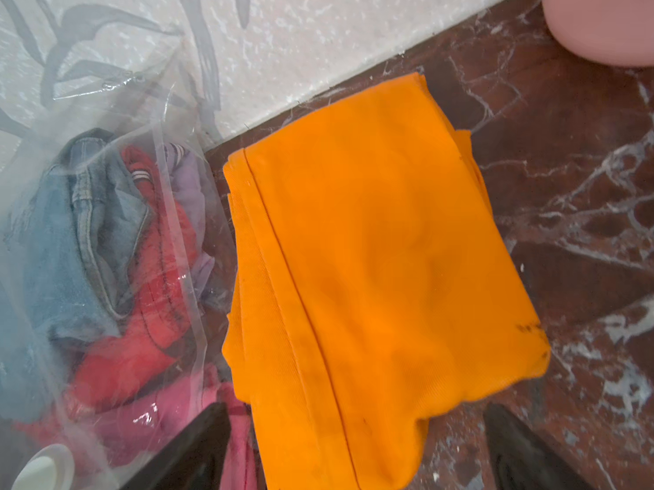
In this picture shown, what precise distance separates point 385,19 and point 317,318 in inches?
13.47

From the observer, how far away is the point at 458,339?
171mm

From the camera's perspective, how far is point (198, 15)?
0.34 m

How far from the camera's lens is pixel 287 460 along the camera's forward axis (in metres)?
0.22

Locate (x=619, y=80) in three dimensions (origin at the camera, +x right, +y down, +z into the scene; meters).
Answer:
(0.256, -0.134, 0.238)

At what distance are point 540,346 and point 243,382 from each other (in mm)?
219

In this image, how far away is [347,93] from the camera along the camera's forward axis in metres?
0.37

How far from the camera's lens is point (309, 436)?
0.712 feet

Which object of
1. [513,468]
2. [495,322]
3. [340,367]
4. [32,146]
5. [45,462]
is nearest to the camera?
[513,468]

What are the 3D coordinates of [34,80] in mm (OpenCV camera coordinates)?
(-343, -182, 384)

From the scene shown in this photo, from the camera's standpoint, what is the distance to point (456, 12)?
34.2 centimetres

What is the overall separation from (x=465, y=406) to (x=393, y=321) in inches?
3.29

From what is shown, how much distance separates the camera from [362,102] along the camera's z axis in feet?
0.94

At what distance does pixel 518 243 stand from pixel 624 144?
113mm

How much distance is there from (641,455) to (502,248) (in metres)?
0.14

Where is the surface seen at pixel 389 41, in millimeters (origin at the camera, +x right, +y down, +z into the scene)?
(81, -240, 371)

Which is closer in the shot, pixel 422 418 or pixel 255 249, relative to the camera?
pixel 422 418

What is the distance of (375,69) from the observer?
367 millimetres

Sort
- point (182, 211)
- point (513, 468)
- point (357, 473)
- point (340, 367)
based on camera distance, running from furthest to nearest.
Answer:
1. point (182, 211)
2. point (340, 367)
3. point (357, 473)
4. point (513, 468)

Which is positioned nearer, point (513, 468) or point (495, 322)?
point (513, 468)

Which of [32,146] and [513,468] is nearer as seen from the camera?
[513,468]

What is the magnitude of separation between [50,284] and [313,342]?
243 mm

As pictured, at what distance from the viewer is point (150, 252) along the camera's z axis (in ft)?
1.09
